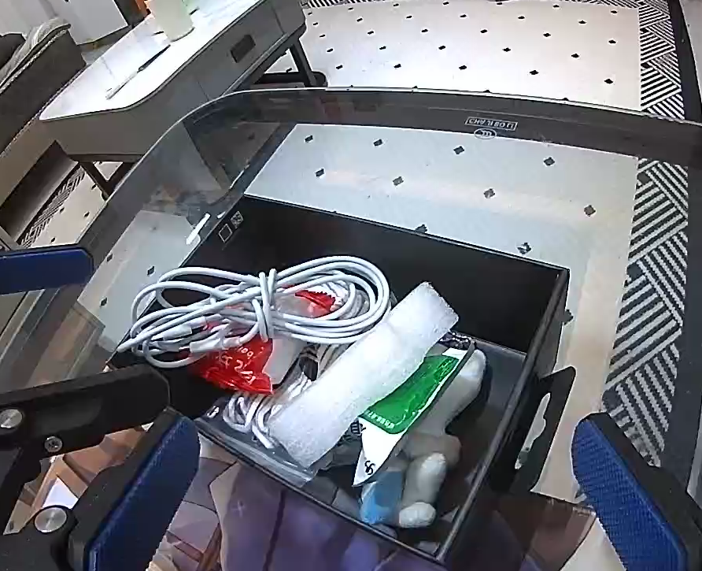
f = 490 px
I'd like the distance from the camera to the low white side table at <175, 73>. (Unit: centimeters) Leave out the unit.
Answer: 86.8
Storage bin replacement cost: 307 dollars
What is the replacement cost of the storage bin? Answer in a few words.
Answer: 307 dollars
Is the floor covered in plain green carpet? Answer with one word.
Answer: No
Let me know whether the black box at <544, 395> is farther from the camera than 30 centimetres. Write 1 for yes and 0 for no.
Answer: 0
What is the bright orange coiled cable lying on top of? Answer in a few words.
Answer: The coiled cable is white, lying on a red packet.
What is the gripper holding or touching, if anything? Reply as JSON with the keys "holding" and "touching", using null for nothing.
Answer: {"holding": null, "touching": null}
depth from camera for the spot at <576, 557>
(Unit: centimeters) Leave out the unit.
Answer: 16.7
